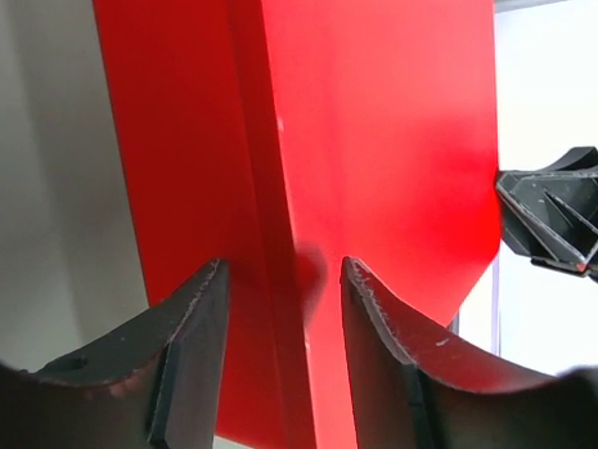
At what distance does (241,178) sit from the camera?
140mm

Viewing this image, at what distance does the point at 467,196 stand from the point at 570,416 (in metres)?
0.260

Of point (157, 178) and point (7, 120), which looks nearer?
point (7, 120)

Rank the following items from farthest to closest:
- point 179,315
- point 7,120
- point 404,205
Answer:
1. point 404,205
2. point 7,120
3. point 179,315

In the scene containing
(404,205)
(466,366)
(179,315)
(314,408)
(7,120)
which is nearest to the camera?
(466,366)

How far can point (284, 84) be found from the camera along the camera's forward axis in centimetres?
13.3

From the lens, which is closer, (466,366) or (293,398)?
(466,366)

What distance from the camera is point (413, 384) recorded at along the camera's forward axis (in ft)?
0.211

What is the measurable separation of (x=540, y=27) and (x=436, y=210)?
0.625m

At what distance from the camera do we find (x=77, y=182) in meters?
0.149

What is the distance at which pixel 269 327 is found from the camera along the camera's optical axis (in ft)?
0.490

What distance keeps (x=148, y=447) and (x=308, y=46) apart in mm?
113

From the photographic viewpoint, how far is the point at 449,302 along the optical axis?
258 millimetres

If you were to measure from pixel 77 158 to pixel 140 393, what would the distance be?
0.108 m

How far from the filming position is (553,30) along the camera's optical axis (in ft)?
2.344

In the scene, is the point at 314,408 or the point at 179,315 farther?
the point at 314,408

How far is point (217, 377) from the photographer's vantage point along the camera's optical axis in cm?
12.2

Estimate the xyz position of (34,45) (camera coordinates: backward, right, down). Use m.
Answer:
(-0.134, -0.074, -0.050)

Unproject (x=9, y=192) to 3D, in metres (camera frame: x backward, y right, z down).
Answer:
(-0.131, -0.078, -0.009)

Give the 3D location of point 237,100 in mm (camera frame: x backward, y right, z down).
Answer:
(-133, -17, -33)

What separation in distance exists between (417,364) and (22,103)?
0.122 metres

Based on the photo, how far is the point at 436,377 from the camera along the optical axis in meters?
0.063

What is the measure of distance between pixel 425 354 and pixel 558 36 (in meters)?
0.780
